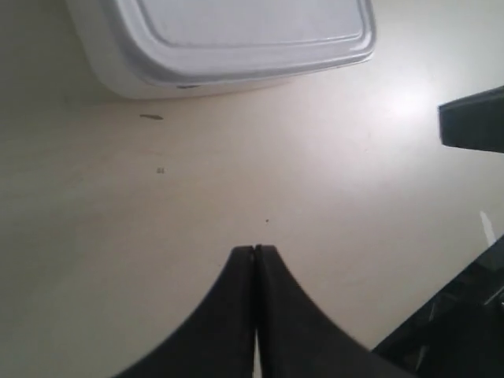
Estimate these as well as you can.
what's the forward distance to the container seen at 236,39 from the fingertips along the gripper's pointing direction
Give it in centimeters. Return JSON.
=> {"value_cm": 10.4}
